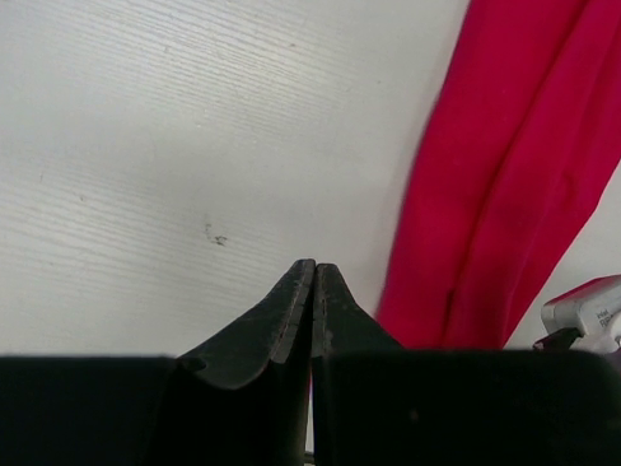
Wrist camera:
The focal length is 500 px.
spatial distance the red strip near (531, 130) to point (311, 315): 29.3 cm
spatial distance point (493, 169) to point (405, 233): 7.7 cm
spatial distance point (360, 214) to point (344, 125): 6.1 cm
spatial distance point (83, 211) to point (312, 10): 18.4 cm
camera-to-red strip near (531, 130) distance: 33.8 cm
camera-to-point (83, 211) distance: 30.2 cm
